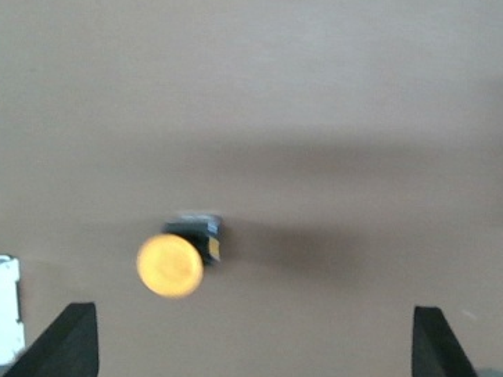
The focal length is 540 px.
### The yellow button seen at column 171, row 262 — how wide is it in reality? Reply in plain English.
Width-wise, the yellow button seen at column 171, row 262 comes in at 1.6 inches.

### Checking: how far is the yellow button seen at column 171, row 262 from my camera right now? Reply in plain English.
Relative to the camera, the yellow button seen at column 171, row 262 sits at a depth of 13.1 inches.

